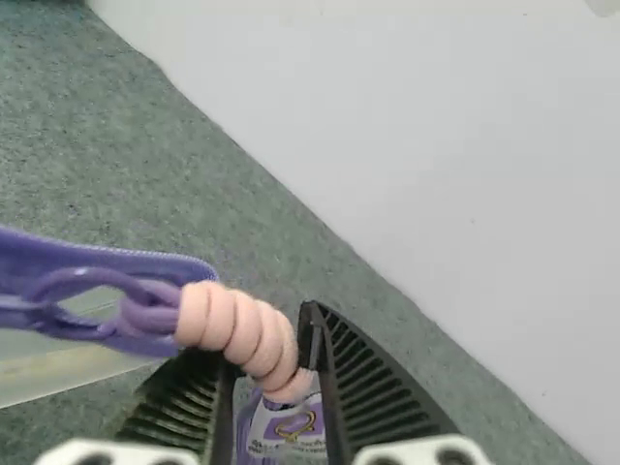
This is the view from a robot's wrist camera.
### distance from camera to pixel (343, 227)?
0.544m

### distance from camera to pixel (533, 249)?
0.477m

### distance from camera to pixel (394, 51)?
0.424m

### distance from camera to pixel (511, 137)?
0.427m

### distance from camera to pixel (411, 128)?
0.455m

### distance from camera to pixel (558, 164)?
0.425m

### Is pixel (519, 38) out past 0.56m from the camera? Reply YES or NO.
NO

